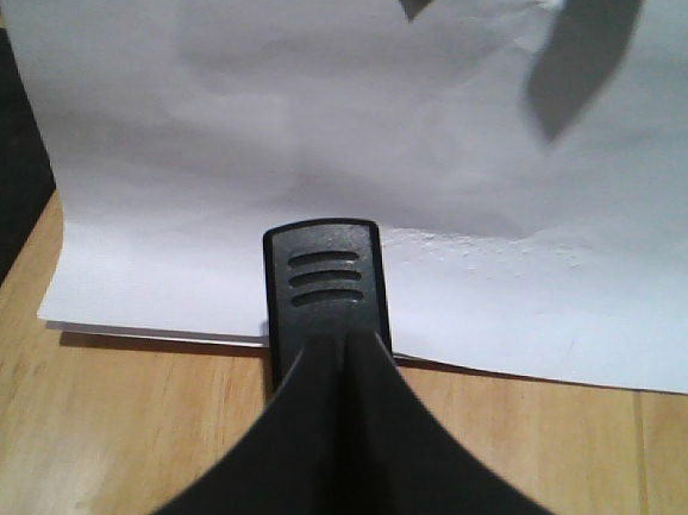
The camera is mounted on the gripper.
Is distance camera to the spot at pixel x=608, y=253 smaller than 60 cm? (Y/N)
Y
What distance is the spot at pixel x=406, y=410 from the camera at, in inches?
3.5
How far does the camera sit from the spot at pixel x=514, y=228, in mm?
241
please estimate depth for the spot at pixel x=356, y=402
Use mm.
93
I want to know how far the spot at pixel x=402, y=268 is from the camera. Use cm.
24.3
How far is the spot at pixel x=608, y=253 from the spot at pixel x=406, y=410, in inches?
7.2
